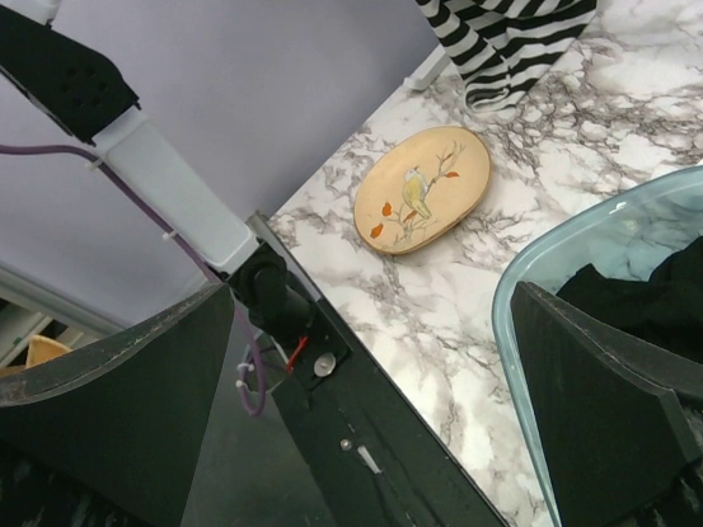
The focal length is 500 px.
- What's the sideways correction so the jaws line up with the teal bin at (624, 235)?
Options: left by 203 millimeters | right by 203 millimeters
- right by 203 millimeters
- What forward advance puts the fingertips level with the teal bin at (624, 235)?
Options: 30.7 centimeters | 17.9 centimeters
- 17.9 centimeters
